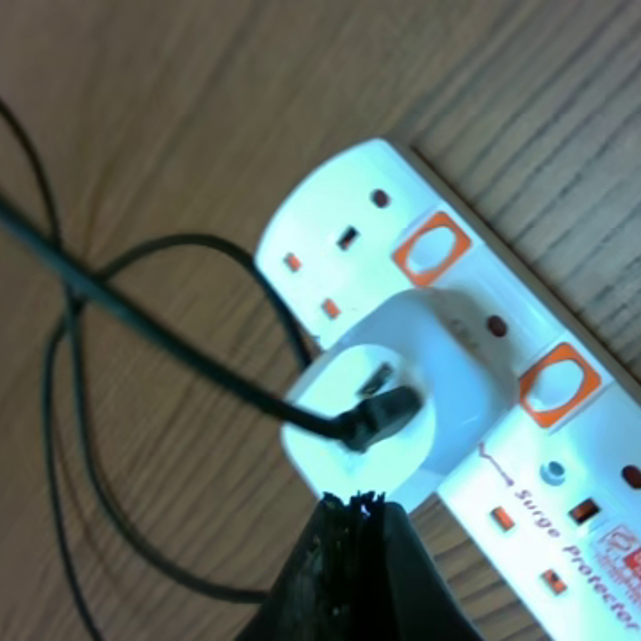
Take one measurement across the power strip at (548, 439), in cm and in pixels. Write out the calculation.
Real span ~ 6.8 cm
Endpoints: (461, 523), (622, 369)
Span in pixels = sqrt((622 - 461)**2 + (523 - 369)**2) = 223 px
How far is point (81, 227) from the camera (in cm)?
30.6
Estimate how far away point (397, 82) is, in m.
0.205
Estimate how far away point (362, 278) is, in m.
0.190
